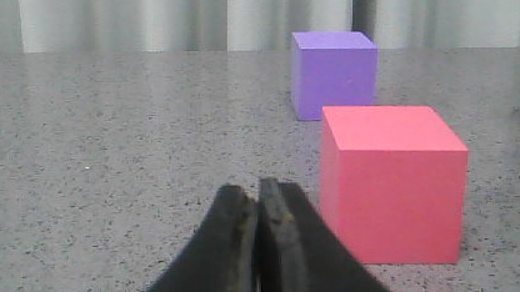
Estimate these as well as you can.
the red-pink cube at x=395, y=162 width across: 3.0 inches
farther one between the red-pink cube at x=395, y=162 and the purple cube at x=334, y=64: The purple cube
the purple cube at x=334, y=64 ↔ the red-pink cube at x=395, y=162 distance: 7.9 inches
